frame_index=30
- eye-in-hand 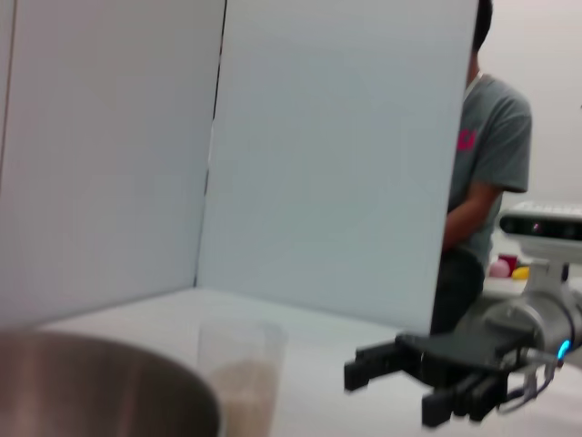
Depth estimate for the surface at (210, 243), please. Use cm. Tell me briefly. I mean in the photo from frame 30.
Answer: Somewhere near 92.1 centimetres.
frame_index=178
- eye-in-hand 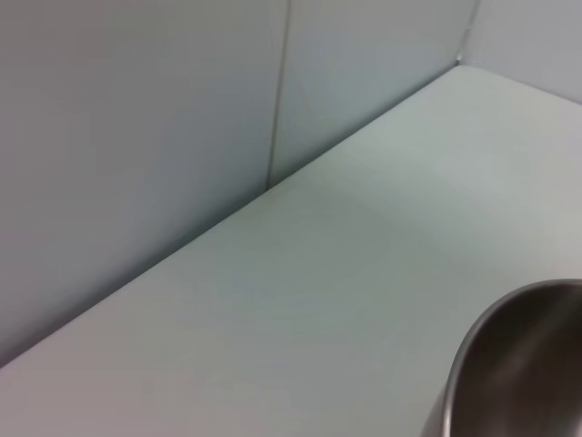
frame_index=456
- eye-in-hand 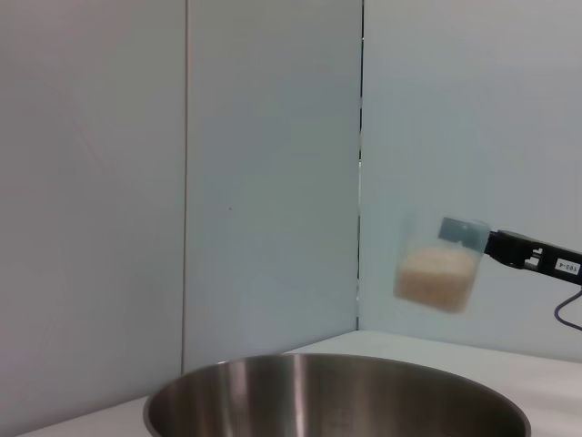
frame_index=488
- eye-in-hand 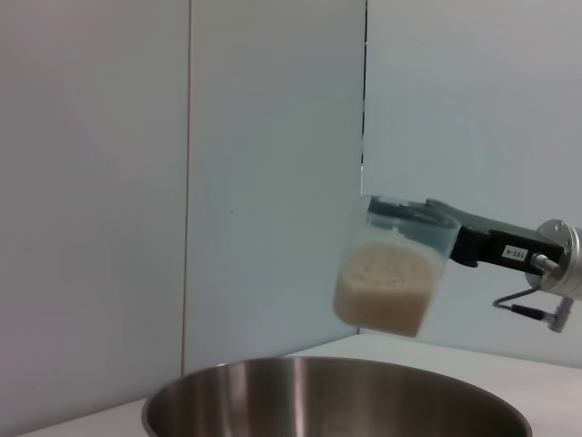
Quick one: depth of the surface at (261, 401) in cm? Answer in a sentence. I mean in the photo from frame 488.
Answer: The camera is 40.4 centimetres from the surface at (261, 401).
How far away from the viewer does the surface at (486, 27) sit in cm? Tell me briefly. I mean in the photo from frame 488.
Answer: Somewhere near 83.0 centimetres.
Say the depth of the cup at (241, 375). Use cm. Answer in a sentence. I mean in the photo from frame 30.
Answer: The cup at (241, 375) sits about 38.6 centimetres away.
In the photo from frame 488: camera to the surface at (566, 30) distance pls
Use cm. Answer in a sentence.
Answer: The depth is 76.2 centimetres.
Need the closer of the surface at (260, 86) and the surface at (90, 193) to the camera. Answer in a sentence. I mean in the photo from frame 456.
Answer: The surface at (90, 193) is nearer.
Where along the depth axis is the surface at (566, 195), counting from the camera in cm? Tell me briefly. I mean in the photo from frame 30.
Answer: About 180.0 centimetres from the camera.
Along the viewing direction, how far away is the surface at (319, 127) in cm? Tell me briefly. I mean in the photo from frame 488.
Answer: Around 84.9 centimetres.
